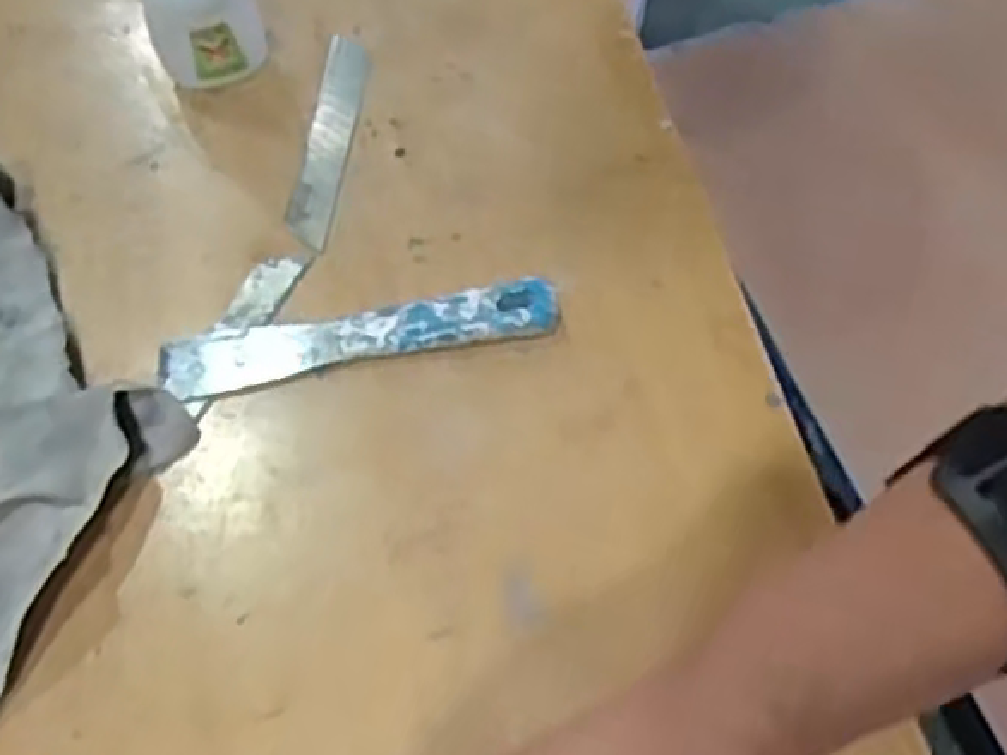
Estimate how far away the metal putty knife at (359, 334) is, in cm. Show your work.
Edge pixels: (158, 378), (557, 300)
Actual size parallel to the image plane: about 14.4 cm
Apparent size = sqrt((557 - 158)^2 + (378 - 300)^2) = 407 px
Focal length: about 1140 px
Depth = focal length * actual size / apparent size = 1140 * 14.4 / 407 = 40.3 cm
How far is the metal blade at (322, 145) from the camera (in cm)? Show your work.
Edge pixels: (354, 41), (302, 247)
Actual size parallel to the image plane: about 8.4 cm
Apparent size = sqrt((354 - 302)^2 + (247 - 41)^2) = 212 px
Depth = focal length * actual size / apparent size = 1140 * 8.4 / 212 = 45.2 cm
